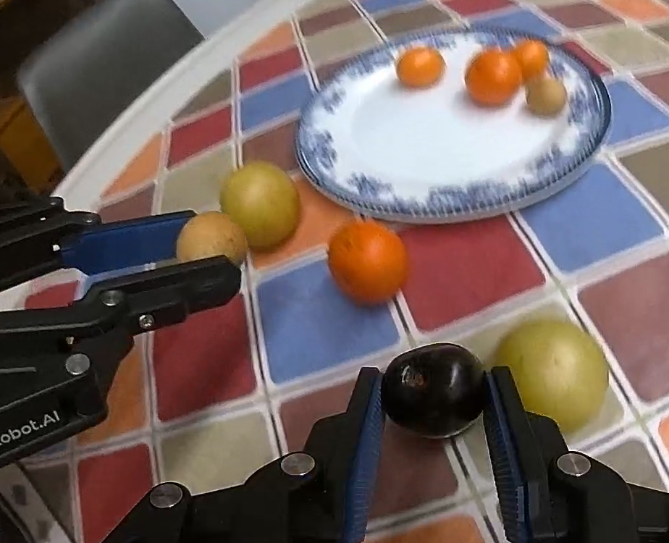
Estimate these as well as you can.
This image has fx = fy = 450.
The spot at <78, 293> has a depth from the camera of 31.3 centimeters.
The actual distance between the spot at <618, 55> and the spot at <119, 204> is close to 44.4 centimeters.
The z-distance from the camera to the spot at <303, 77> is 38.2 centimeters.
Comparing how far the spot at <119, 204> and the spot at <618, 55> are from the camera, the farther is the spot at <119, 204>.
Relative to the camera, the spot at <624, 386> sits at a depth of 15.7 centimeters.
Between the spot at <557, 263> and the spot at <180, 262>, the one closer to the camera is the spot at <180, 262>.
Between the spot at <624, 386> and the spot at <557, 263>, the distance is 7.1 centimeters.
